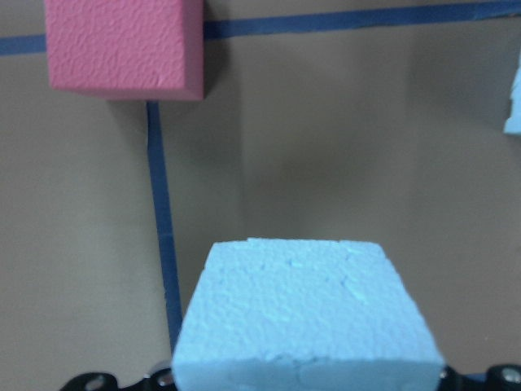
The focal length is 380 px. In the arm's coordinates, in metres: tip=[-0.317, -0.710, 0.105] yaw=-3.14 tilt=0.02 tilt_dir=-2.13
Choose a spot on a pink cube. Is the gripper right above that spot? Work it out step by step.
Pink cube: pixel (115, 49)
Where the gripper would land: (278, 265)
Offset right in the image ≈ -0.083 m
Offset up in the image ≈ 0.128 m
Image right, in the arm's axes = (cos(yaw), sin(yaw)) = (cos(-3.14), sin(-3.14)) = (-1.000, -0.002)
Image up, in the arm's axes = (-sin(yaw), cos(yaw)) = (0.002, -1.000)
Move = offset right * image right + offset up * image up = -0.083 * (-1.000, -0.002) + 0.128 * (0.002, -1.000) = (0.083, -0.128) m
New position = tip + move = (-0.317, -0.710) + (0.083, -0.128) = (-0.234, -0.838) m
Distance to move = sqrt(0.083^2 + (-0.128)^2) = 0.153 m
Lined up (within 0.02 m)? 0.153 >= 0.02, so no
